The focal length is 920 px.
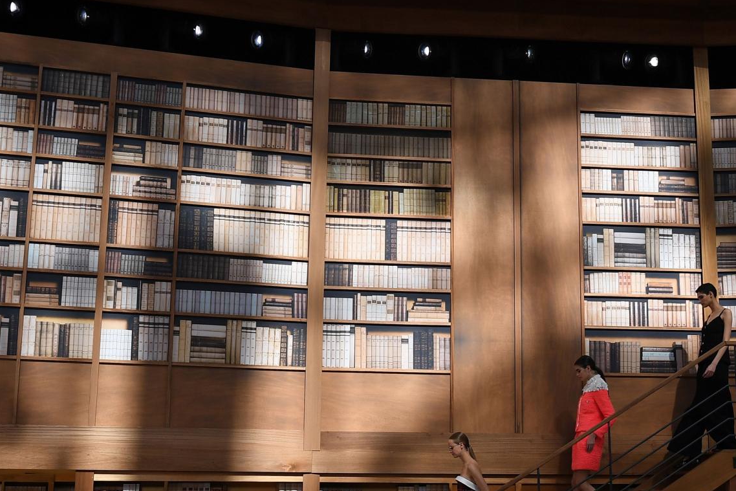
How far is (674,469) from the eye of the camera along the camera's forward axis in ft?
21.1

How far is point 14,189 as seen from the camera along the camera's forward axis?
6.63m

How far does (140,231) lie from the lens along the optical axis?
267 inches

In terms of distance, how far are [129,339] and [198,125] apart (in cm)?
170

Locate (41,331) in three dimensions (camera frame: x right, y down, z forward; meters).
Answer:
(-2.24, 0.61, 6.45)

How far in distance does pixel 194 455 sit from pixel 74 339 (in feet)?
3.81

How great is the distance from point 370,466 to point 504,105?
304 centimetres

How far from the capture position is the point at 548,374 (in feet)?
22.6

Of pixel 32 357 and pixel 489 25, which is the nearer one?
pixel 32 357

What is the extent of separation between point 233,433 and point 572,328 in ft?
8.80

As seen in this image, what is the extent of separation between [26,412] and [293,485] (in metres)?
1.90

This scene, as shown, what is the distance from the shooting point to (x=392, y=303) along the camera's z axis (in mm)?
6996

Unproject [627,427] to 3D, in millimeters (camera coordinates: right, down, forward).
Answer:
(1972, 1387, 6762)

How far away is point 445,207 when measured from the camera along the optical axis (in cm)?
719

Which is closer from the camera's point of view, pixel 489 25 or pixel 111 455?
pixel 111 455

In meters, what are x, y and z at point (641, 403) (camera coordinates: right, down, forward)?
(2.11, 1.22, 6.88)

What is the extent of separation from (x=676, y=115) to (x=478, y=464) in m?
3.28

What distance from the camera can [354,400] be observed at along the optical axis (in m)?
6.76

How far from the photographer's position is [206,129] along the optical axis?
711 cm

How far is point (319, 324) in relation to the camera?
6.83m
